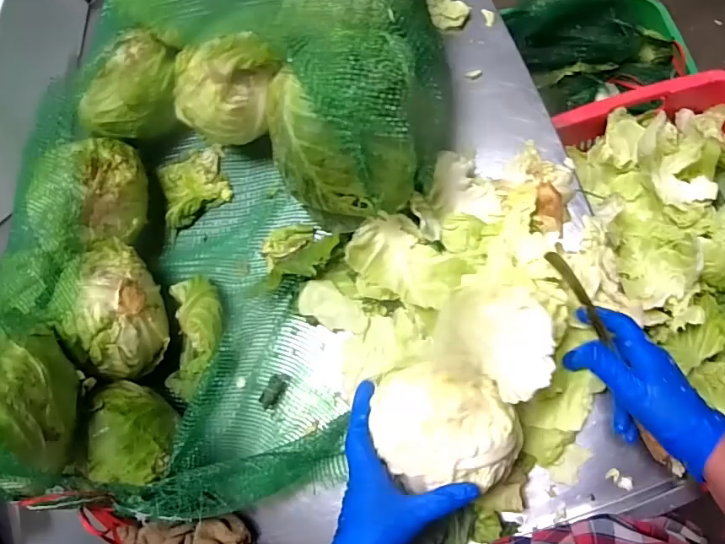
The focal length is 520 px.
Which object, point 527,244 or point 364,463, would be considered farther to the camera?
point 527,244

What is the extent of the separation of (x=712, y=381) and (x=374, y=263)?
500mm

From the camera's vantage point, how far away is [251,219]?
0.599 meters

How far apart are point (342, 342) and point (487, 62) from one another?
357 mm

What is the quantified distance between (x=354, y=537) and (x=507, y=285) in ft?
0.777

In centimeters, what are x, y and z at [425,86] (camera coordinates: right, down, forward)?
(5.1, -16.8, 44.7)

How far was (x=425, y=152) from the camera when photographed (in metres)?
0.463

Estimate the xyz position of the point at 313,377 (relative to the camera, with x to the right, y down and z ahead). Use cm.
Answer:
(-5.4, 10.8, 53.5)

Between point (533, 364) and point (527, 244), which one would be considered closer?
point (533, 364)

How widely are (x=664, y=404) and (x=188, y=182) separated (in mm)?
566

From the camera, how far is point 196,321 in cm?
54.2

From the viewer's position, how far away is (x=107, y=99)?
54.2cm

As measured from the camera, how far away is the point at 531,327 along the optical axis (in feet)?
1.301

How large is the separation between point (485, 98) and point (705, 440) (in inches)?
16.63

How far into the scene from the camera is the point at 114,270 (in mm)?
514

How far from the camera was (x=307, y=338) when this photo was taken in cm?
54.6

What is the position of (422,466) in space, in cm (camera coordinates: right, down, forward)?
(4.1, 14.7, 37.3)

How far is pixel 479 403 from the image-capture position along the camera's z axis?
1.259 ft

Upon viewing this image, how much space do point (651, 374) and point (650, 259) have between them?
1.373ft

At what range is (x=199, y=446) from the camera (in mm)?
489
